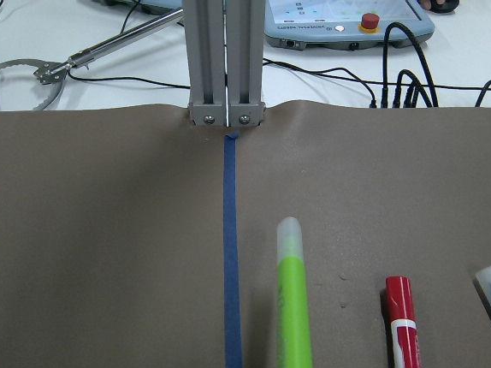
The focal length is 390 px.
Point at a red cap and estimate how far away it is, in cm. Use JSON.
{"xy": [397, 286], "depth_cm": 26.6}
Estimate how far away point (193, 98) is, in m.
0.352
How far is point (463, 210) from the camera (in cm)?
32.6
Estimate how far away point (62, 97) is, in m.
0.571
